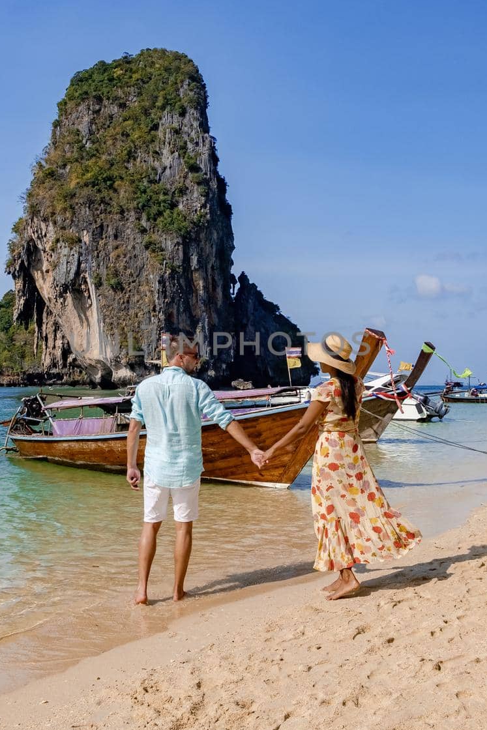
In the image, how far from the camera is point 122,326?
5630 cm

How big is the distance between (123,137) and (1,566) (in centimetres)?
6054

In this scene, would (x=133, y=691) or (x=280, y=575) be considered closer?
(x=133, y=691)

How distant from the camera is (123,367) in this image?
56.1 m

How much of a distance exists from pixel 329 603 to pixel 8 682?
6.48ft

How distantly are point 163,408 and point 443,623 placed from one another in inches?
86.2

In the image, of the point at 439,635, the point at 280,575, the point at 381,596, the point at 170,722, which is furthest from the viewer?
the point at 280,575

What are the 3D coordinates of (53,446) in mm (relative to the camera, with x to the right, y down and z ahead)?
(-3969, 1703, 14360)

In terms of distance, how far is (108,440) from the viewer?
1282 centimetres

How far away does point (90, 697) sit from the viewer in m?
3.36

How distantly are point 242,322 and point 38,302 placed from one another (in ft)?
65.8

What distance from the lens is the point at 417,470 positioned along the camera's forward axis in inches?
571

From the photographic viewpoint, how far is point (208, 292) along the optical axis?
5955 cm

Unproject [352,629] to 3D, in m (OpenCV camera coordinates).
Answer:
(0.58, 1.41, 3.76)

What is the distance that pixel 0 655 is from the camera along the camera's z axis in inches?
168

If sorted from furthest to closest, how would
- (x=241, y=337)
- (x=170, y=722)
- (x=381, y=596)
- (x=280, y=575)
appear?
1. (x=241, y=337)
2. (x=280, y=575)
3. (x=381, y=596)
4. (x=170, y=722)

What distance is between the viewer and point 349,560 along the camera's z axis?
452 centimetres

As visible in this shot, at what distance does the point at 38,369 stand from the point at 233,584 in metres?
67.5

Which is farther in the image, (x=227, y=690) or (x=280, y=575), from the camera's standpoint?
(x=280, y=575)

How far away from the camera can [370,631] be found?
371cm

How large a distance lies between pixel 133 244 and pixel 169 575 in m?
53.7

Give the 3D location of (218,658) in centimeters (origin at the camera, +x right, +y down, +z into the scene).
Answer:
(-13, 152, 363)

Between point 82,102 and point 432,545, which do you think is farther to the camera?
point 82,102
